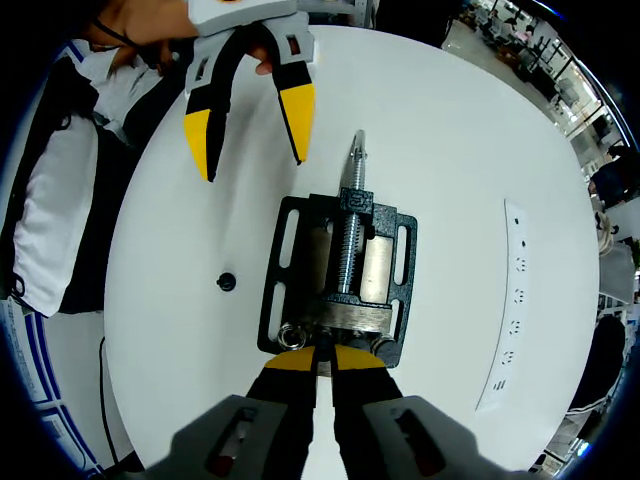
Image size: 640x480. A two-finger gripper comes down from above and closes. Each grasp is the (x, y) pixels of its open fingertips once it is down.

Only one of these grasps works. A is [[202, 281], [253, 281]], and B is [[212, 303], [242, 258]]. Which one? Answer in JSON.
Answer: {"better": "A", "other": "slips"}

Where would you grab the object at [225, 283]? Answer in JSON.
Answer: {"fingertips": [[201, 278], [255, 287]]}

